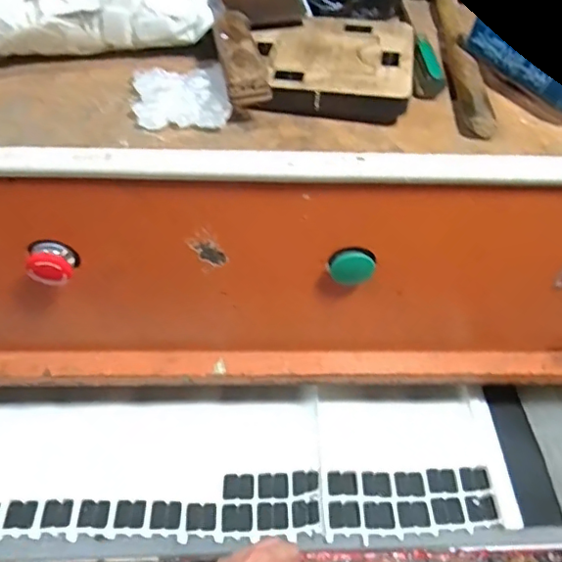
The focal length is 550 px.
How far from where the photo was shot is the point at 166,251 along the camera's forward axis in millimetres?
478

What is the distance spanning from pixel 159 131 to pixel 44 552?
1.484 ft

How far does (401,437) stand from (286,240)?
32.6cm

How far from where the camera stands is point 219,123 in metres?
0.427

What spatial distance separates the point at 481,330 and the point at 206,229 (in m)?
0.324

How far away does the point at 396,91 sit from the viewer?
43.4 cm

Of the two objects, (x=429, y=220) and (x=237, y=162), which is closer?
(x=237, y=162)

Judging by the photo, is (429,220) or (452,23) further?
(452,23)

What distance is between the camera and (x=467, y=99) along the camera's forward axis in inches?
18.07

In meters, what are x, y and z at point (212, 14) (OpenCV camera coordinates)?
(-0.059, -0.232, 0.478)

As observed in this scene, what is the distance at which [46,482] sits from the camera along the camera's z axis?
2.025 feet

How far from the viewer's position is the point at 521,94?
0.480 m

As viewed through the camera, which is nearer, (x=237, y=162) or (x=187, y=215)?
(x=237, y=162)

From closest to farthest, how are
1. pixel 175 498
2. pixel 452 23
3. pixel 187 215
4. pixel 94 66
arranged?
pixel 187 215
pixel 94 66
pixel 452 23
pixel 175 498

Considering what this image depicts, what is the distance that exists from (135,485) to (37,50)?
45.4 centimetres

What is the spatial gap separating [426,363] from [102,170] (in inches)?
15.70

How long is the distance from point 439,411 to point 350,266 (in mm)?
289

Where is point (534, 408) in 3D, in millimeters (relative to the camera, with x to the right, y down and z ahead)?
(324, 164, 703)

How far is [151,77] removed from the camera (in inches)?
17.92

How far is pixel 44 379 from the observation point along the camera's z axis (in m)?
0.592

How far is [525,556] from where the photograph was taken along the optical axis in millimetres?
611

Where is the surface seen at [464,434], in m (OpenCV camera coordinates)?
(0.222, 0.186, 0.665)

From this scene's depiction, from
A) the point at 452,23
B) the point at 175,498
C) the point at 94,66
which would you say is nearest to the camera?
the point at 94,66
